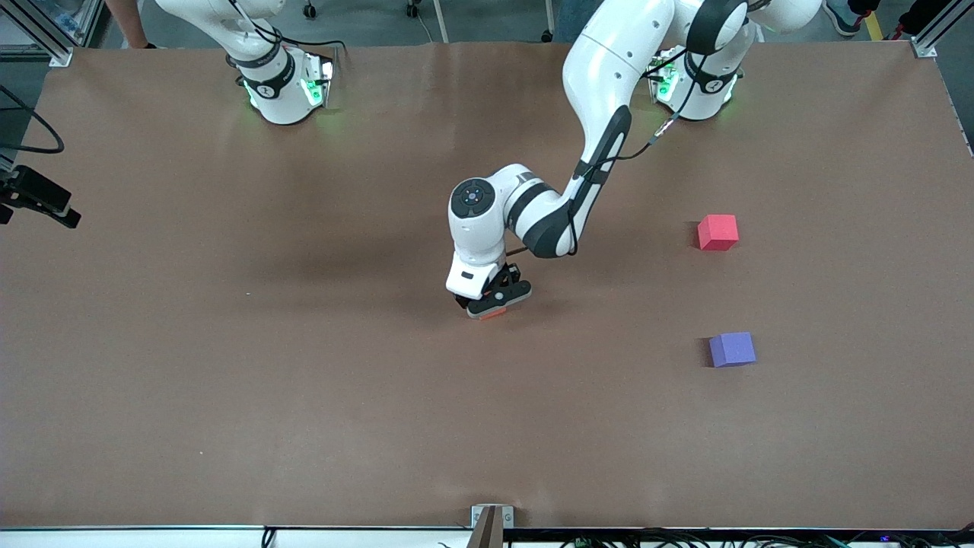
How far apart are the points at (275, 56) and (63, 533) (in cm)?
105.9
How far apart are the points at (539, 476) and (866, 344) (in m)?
0.75
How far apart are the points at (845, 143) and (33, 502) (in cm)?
196.1
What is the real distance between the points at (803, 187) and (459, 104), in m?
0.87
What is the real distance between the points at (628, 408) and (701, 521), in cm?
24.1
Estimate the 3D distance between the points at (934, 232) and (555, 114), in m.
0.93
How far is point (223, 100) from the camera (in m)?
1.33
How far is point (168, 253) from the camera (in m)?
1.17
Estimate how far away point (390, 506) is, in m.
0.97
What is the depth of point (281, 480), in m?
0.99
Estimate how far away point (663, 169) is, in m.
1.23
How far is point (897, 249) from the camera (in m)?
1.15
